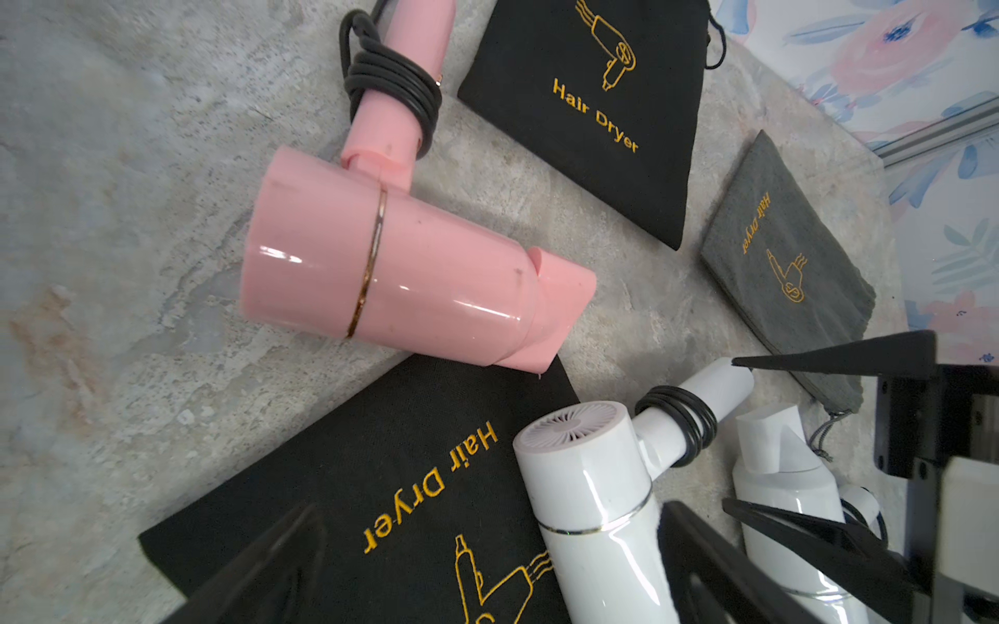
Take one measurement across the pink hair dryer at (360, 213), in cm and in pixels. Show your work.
Actual size ≈ 12.1 cm
Opposite edges: (259, 193), (546, 251)
Size in pixels = sqrt((546 - 259)^2 + (251 - 193)^2) = 293 px
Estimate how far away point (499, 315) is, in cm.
16.1
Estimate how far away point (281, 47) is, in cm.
19.0
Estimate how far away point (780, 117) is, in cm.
44.0
